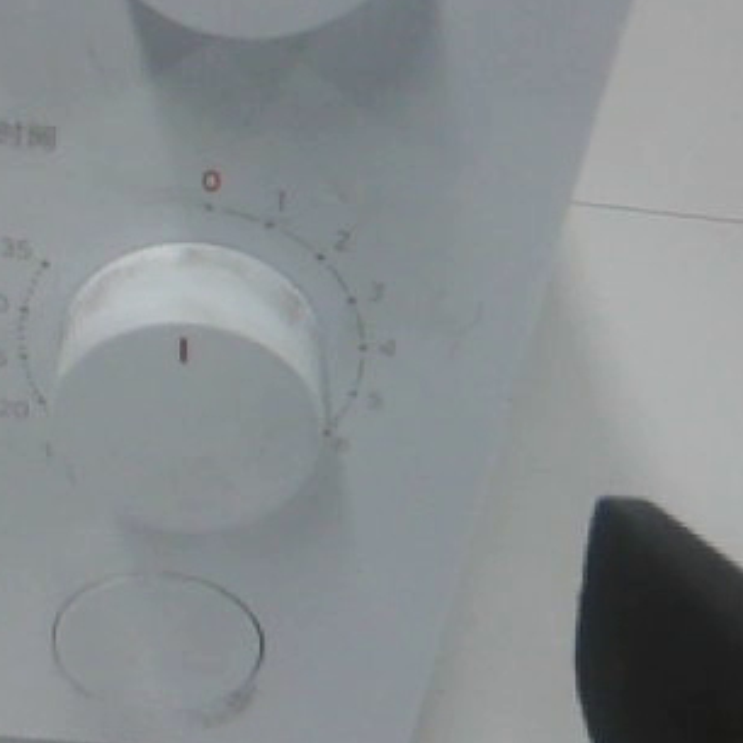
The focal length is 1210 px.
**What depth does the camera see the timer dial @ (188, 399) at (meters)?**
0.153 m

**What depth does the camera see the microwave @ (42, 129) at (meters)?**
0.150 m

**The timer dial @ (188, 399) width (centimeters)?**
3.4 cm

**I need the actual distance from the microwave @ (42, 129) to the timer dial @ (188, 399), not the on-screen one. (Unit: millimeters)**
38 mm

